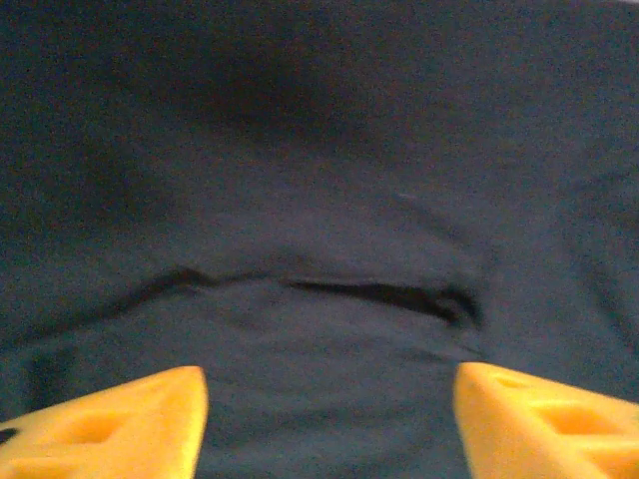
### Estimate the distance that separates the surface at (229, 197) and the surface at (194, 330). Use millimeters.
57

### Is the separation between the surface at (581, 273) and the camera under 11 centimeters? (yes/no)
no

